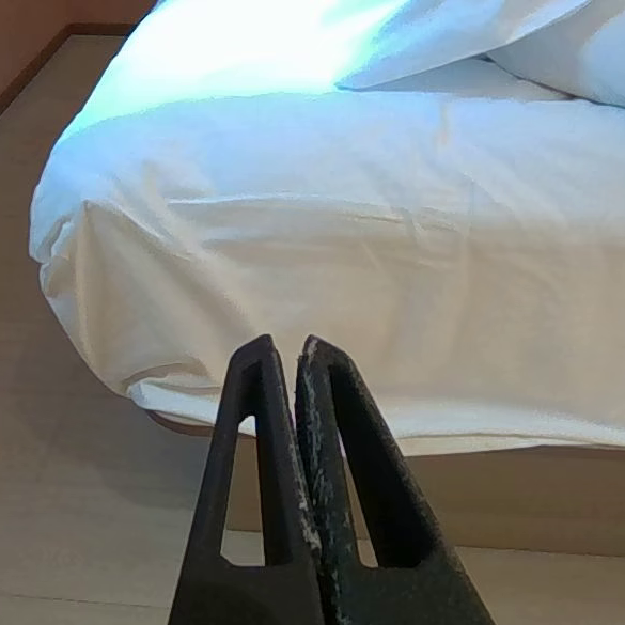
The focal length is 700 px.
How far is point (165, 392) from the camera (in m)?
0.74
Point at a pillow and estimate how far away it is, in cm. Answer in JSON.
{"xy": [434, 33], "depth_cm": 66.6}
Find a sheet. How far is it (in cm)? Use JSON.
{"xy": [576, 281], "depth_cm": 60.6}
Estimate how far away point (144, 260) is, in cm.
65.3
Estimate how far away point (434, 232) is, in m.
0.60
